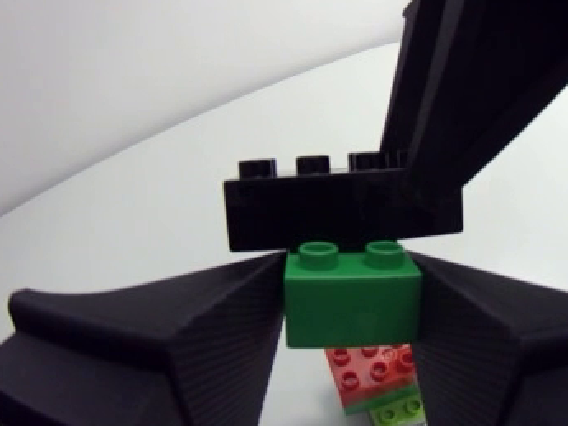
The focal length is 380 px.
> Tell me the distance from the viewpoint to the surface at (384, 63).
69.5 cm.
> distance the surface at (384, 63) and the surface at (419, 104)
65.4 cm.
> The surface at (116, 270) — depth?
38.2 cm.
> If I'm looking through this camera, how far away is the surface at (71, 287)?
37.1 cm.
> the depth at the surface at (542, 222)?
31.6 cm.
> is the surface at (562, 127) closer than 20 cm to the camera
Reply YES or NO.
NO.
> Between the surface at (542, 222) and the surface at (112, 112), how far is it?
63.5 cm.
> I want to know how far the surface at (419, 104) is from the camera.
11.8 cm.
